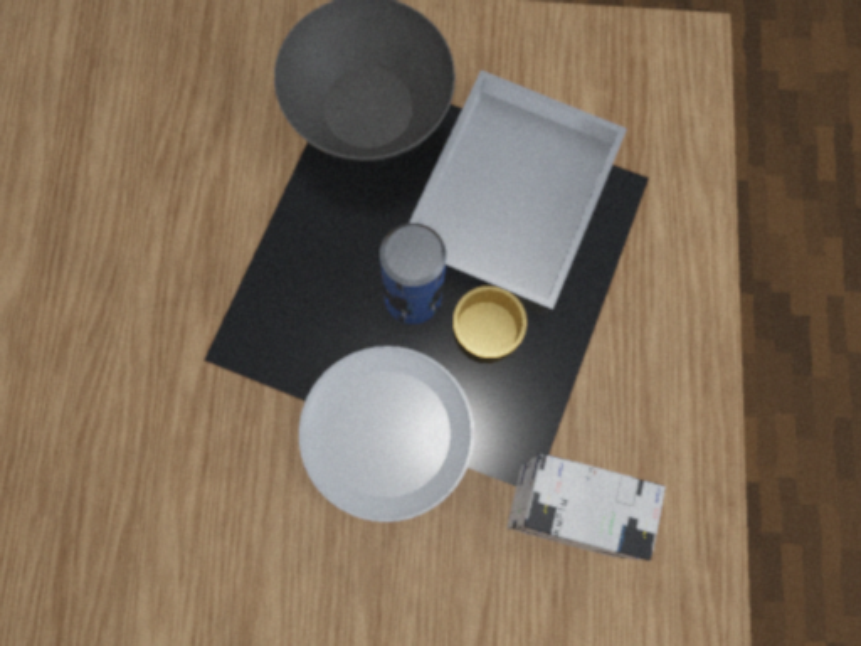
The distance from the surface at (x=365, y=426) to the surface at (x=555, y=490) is 20.4 cm.
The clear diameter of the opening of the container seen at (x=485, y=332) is 5.9 cm.
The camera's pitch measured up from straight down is 14 degrees.
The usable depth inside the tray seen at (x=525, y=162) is 2.7 cm.
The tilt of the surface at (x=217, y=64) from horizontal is 0 degrees.
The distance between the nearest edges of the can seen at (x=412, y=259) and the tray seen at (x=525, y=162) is 0.7 cm.
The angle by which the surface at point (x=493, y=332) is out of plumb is 90 degrees.
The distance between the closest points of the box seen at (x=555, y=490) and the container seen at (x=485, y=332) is 9.5 cm.
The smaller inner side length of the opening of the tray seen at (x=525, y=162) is 13.8 cm.
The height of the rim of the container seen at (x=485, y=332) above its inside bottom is 3.8 cm.
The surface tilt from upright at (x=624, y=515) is 90 degrees.
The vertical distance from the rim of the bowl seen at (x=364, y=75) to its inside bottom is 6.0 cm.
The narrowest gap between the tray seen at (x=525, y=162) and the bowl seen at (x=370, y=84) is 1.9 cm.
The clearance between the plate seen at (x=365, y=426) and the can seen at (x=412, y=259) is 2.5 cm.
